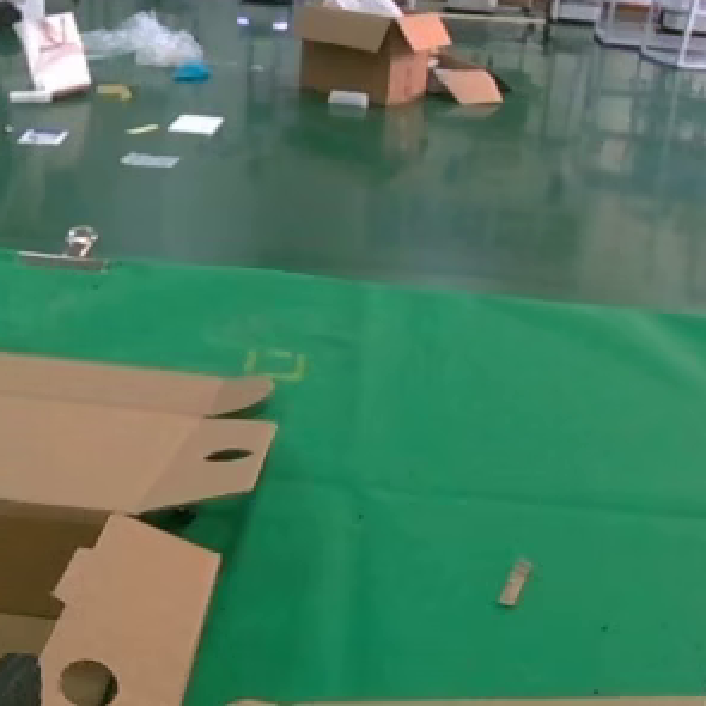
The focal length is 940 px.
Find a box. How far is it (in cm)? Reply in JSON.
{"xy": [364, 53], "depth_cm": 409.9}
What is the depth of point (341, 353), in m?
0.656
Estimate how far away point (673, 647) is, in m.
0.424
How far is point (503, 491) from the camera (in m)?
0.523
